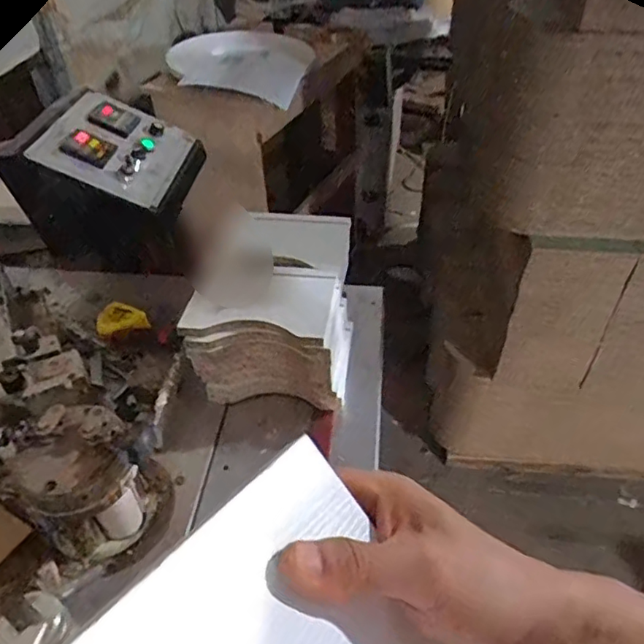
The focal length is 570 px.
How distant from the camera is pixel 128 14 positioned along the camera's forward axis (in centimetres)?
190.8

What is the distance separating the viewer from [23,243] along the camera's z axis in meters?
1.15

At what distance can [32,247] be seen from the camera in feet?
3.78

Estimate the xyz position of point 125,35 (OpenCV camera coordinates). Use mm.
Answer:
(-677, -989, 1953)

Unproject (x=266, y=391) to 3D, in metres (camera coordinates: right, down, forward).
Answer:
(-0.080, 0.098, 0.807)

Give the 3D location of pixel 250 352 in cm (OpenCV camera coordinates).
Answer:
(-9.7, 4.1, 76.3)

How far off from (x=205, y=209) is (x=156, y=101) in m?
0.30

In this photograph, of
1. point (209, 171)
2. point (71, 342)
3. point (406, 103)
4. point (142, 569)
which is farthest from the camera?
point (406, 103)

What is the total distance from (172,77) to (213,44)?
7.61 inches

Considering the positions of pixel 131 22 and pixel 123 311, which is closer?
pixel 123 311

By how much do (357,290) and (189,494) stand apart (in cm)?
43.5

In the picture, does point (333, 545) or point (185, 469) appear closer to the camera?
point (333, 545)

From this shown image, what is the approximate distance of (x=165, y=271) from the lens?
3.220 feet

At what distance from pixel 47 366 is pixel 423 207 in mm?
2214

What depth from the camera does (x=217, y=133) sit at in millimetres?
1438

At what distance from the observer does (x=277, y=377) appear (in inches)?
30.92

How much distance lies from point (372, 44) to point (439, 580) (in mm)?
1774

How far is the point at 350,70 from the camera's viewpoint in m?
1.92

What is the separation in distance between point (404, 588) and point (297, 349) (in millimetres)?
522

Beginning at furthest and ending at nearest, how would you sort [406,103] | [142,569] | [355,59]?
[406,103], [355,59], [142,569]

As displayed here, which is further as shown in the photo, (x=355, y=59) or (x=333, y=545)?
(x=355, y=59)

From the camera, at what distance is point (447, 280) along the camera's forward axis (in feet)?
3.74

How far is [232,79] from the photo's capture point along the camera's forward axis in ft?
5.25
